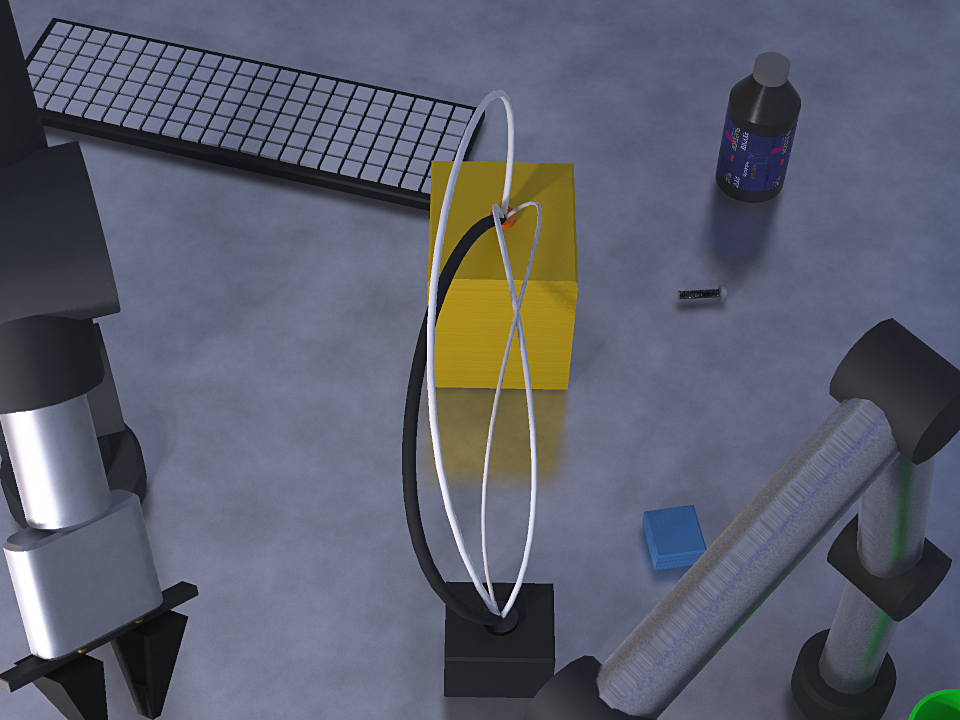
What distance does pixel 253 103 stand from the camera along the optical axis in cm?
164.3

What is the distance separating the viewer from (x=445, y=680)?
126.8 centimetres

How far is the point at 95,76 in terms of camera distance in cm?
166.1

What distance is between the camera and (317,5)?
1.756 meters

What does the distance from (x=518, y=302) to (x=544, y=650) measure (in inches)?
9.86

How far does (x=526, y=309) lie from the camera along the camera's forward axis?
4.539 ft

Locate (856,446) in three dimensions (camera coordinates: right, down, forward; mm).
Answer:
(198, 45, 934)

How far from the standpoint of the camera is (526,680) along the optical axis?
4.159ft

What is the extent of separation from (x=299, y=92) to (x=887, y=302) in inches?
22.42

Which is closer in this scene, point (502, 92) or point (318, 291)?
point (502, 92)

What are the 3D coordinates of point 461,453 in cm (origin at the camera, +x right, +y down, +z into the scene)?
(-1.5, 7.5, 142.4)

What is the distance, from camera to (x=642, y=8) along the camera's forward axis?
5.787ft

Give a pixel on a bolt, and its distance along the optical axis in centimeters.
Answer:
[705,293], 152.1 centimeters

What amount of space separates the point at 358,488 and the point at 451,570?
0.344ft

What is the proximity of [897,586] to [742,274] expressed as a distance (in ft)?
1.563

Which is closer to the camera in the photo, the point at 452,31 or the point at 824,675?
the point at 824,675

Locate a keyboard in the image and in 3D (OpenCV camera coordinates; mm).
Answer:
(245, 112), at (-216, -228, 1636)

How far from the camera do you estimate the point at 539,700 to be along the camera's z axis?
0.955 m

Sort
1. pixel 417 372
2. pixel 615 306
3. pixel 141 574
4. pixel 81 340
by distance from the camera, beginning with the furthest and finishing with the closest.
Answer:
1. pixel 615 306
2. pixel 417 372
3. pixel 141 574
4. pixel 81 340
